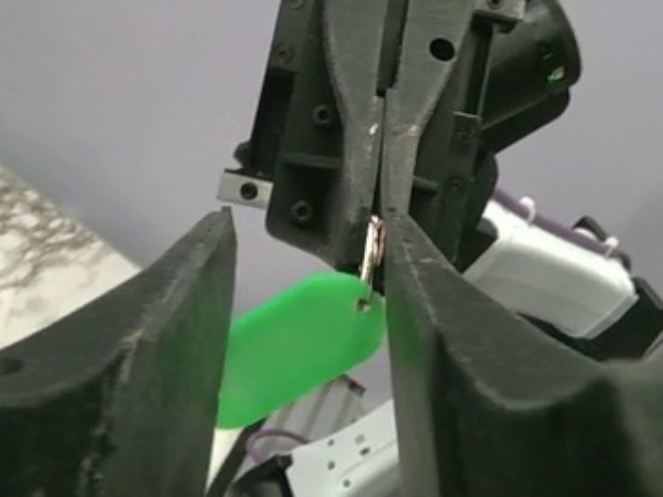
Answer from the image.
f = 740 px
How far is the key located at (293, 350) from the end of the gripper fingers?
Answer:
Approx. 2.3 cm
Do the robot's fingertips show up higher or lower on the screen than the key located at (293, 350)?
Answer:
Higher
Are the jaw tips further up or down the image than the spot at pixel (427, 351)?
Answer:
Up
